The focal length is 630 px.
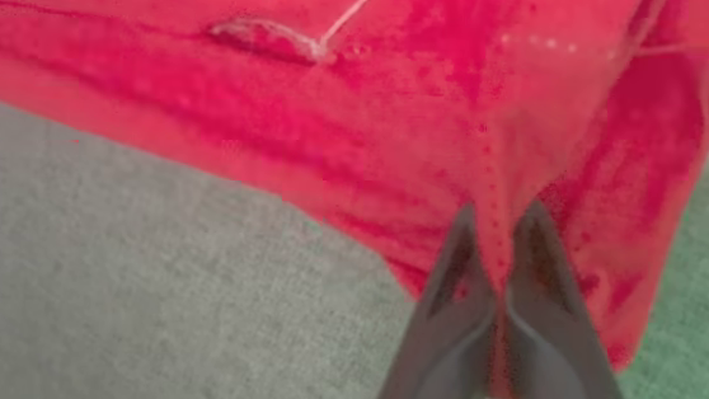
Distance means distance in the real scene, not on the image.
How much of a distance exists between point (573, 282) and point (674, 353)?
0.04 m

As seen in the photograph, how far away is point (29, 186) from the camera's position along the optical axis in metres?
0.17

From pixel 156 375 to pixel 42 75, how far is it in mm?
72

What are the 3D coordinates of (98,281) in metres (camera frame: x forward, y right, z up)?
(0.160, -0.057, -0.018)

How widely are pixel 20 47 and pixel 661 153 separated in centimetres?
14.2

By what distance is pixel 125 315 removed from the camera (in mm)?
158

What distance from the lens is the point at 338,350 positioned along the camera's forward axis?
13.6 centimetres

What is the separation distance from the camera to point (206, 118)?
136 millimetres

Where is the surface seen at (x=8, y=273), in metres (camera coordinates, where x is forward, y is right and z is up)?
(0.171, -0.081, -0.017)

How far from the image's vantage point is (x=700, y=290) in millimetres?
106

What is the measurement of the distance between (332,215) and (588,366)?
0.07 m

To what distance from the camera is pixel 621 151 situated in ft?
0.34

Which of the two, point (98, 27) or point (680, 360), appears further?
point (98, 27)

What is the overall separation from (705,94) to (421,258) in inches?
2.36

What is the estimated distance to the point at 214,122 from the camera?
136 mm

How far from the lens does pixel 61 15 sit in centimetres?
15.0

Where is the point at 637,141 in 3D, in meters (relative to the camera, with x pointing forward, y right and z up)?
(0.102, 0.049, 0.009)

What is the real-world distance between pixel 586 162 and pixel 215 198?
0.260ft

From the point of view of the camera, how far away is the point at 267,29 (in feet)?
0.42
